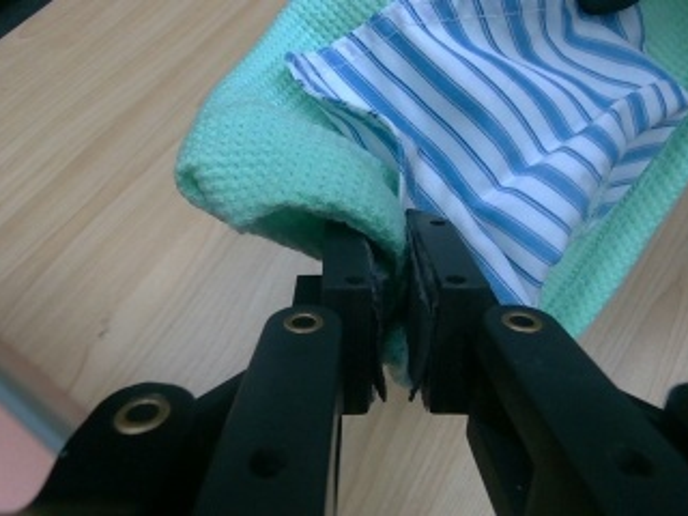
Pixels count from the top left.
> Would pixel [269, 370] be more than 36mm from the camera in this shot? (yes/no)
Yes.
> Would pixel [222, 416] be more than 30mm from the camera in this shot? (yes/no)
Yes.
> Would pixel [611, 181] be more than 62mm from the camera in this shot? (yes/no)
Yes.
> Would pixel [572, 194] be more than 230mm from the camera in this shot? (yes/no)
No.
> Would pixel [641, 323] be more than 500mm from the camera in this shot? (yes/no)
No.
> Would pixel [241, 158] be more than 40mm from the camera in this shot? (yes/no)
Yes.
